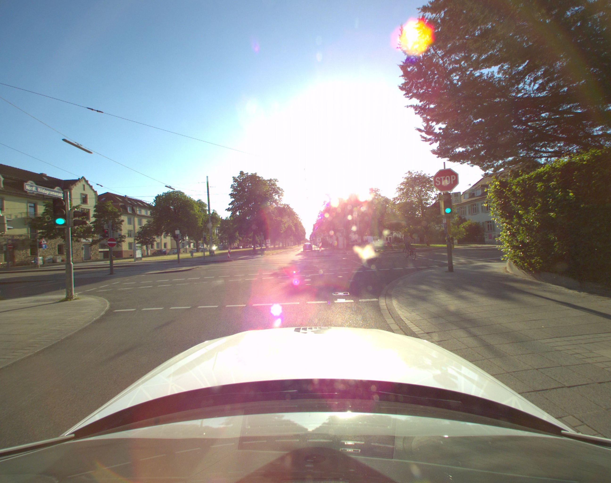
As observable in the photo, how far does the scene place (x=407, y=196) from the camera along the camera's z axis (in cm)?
3429

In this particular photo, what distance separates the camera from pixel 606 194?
4.29 m

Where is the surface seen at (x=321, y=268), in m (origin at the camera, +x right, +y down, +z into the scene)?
(0.66, 1.55, 12.88)

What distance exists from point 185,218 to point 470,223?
59073mm

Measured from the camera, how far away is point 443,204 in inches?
1267

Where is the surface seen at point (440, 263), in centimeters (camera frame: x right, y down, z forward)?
(720, 126, 1262)

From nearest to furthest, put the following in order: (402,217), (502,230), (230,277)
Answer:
(502,230), (230,277), (402,217)

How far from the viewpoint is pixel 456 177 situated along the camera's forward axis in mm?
8886

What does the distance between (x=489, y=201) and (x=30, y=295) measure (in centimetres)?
1760

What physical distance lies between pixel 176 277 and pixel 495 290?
12.7 meters

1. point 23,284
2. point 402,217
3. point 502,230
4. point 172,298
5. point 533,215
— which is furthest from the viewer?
point 402,217

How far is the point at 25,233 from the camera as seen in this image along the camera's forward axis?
125ft

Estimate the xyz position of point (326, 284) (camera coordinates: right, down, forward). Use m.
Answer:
(0.60, 1.56, 8.11)

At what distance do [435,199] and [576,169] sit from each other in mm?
30593

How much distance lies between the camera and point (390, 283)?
801cm

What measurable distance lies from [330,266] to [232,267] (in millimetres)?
6570

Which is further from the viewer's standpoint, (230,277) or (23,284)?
(23,284)

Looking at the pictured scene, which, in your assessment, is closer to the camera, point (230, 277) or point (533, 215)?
point (533, 215)

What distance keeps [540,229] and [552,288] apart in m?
1.51

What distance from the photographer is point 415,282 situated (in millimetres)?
7535

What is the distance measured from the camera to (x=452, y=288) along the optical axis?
6.19 meters

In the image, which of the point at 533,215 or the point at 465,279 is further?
the point at 465,279

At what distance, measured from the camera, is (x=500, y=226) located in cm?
736
